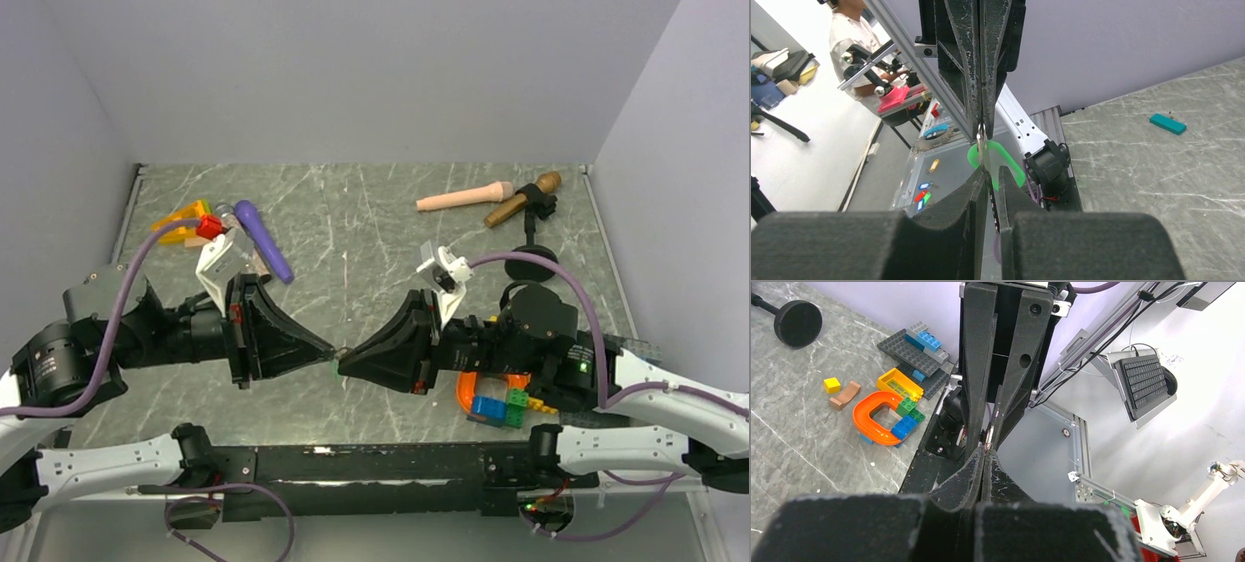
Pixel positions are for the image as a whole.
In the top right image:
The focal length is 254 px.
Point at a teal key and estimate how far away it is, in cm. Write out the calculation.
Position in the image: (1167, 123)
Endpoints: (1152, 117), (1182, 130)
Size in pixels = sqrt((1182 - 1152)^2 + (130 - 117)^2) = 33 px
Real size ≈ 7.3 cm
Depth = focal length * real size / size in pixels = 254 * 7.3 / 33 = 56.2 cm
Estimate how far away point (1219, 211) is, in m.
0.442
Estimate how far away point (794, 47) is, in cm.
250.9
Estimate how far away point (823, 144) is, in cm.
239.3
